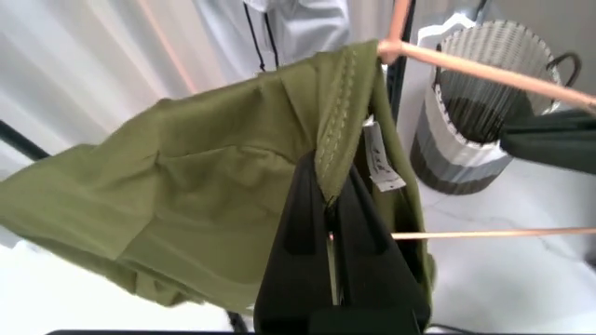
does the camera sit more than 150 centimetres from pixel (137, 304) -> No
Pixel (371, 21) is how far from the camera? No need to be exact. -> About 145 centimetres
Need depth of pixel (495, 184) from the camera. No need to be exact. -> About 115 centimetres
